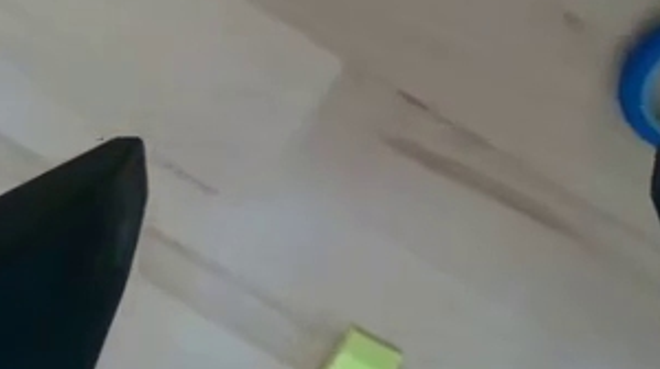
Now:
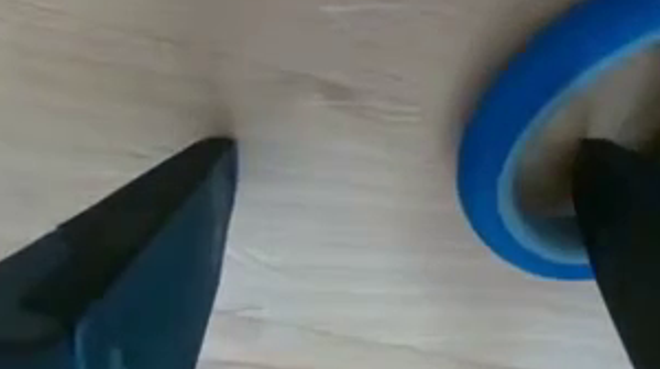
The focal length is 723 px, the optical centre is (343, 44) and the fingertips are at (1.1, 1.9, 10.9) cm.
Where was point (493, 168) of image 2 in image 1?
[639, 79]
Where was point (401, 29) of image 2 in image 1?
out of view
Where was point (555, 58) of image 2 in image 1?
out of view
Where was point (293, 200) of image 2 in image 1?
[526, 71]
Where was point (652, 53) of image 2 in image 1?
out of view
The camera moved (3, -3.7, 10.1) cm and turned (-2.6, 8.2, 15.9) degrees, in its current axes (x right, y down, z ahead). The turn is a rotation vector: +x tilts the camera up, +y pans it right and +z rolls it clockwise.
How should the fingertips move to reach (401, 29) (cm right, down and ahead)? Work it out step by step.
Same point in image 1: out of view, so can't triangulate
Estimated depth ≈ 10.1 cm
Right of the camera = (x - centre x) · depth / focal length = (401 - 343) · 10.1 / 723 = 0.8 cm
Down from the camera = (y - centre y) · depth / focal length = (29 - 44) · 10.1 / 723 = -0.2 cm
From the fingertips = (right, down, depth) - fingertips = (0.8, -0.2, 10.1) - (1.1, 1.9, 10.9) = (-0.3, -2.1, -0.8) cm
If I closed now, would that point be between the fingertips? no
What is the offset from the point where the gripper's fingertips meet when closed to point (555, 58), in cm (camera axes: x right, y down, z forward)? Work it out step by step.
Same point in image 1: out of view, so can't triangulate
Estimated depth ≈ 9.2 cm
Right of the camera = (x - centre x) · depth / focal length = (555 - 343) · 9.2 / 723 = 2.7 cm
Down from the camera = (y - centre y) · depth / focal length = (58 - 44) · 9.2 / 723 = 0.2 cm
From the fingertips = (right, down, depth) - fingertips = (2.7, 0.2, 9.2) - (1.1, 1.9, 10.9) = (1.6, -1.7, -1.7) cm
If I closed now, would that point be between the fingertips? no
